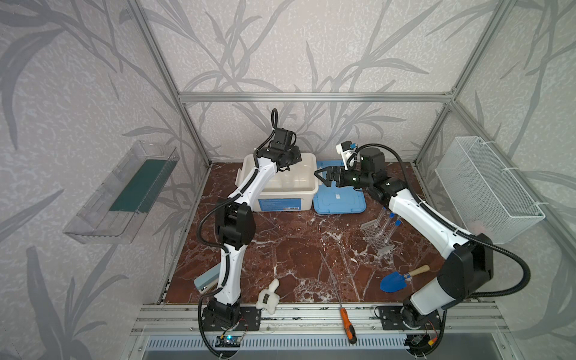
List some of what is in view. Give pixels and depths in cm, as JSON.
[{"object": "clear acrylic test tube rack", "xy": [373, 231], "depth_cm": 94.4}, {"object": "clear plastic pipette", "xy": [333, 277], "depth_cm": 84.0}, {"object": "blue garden trowel wooden handle", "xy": [394, 281], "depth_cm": 84.1}, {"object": "orange handled screwdriver", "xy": [350, 331], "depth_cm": 70.6}, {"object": "white wire mesh basket", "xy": [498, 209], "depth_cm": 62.7}]
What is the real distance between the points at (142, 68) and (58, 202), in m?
0.527
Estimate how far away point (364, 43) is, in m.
0.832
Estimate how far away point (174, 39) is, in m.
0.808
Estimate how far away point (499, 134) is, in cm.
77.1
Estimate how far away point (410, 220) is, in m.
0.544
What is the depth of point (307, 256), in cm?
90.0
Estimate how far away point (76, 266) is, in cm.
56.3
